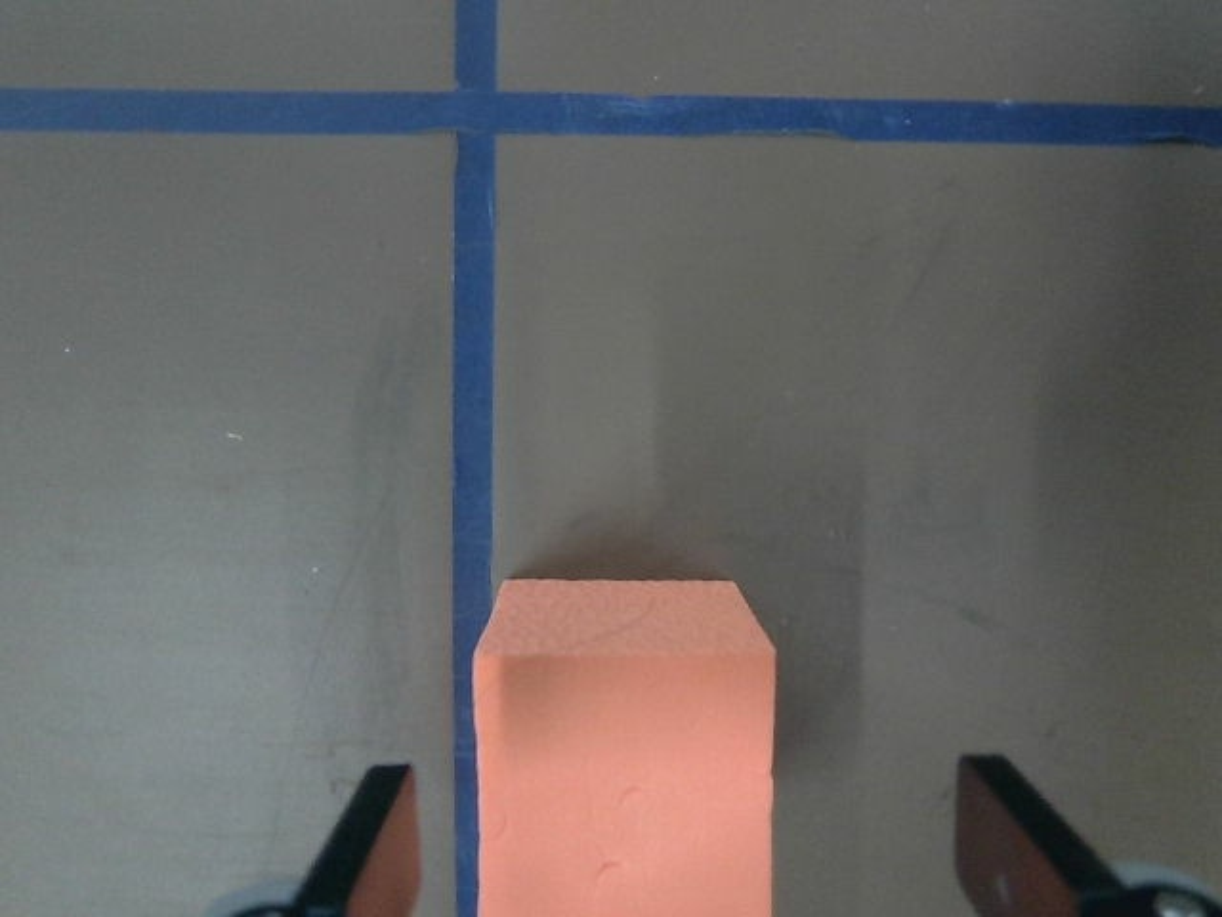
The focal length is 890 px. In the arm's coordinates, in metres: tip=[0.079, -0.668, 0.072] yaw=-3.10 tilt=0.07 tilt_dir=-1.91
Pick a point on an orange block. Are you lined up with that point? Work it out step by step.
Orange block: at (625, 696)
Going straight down, the gripper lands at: (677, 766)
Gap right in the image ~ -0.009 m
Gap up in the image ~ 0.013 m
Image right, in the arm's axes = (cos(yaw), sin(yaw)) = (cos(-3.10), sin(-3.10)) = (-0.999, -0.042)
Image up, in the arm's axes = (-sin(yaw), cos(yaw)) = (0.042, -0.999)
Move = gap right * image right + gap up * image up = -0.009 * (-0.999, -0.042) + 0.013 * (0.042, -0.999) = (0.010, -0.013) m
Goal = tip + move = (0.079, -0.668) + (0.010, -0.013) = (0.089, -0.681) m
Length of the move = sqrt(0.010**2 + (-0.013)**2) = 0.016 m
Lined up (within 0.02 m)? 0.016 < 0.02, so yes
